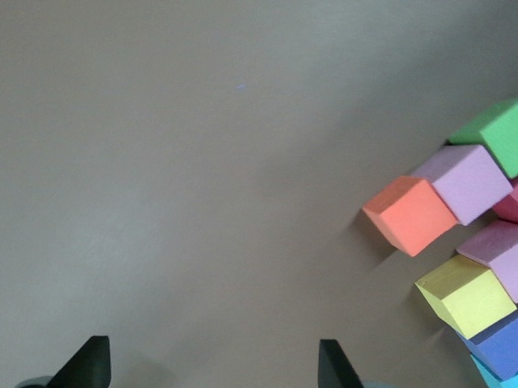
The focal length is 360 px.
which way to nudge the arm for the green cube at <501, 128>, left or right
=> Right
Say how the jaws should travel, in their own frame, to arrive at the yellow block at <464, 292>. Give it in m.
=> Right 0.258 metres, then down 0.033 metres, then forward 0.220 metres
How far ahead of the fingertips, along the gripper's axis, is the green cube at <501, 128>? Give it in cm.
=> 19.9 centimetres
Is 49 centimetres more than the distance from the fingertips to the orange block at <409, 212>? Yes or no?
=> Yes
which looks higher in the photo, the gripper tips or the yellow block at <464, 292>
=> The yellow block at <464, 292>
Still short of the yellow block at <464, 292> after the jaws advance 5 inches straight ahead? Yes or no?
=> Yes
